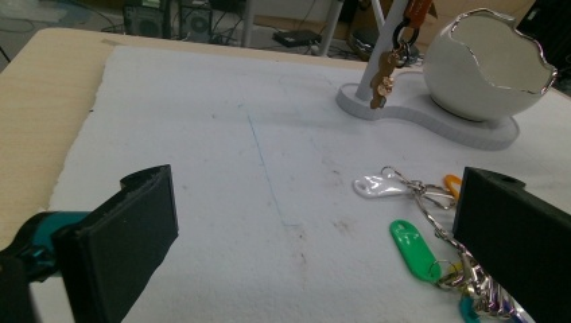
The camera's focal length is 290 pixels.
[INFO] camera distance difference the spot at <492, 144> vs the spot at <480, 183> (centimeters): 25.4
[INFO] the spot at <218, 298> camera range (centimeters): 15.4
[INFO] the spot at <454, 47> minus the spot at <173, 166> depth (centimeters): 10.2
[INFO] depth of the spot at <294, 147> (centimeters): 26.3
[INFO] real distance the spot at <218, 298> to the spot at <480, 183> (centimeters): 13.3
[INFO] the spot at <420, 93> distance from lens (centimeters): 38.5
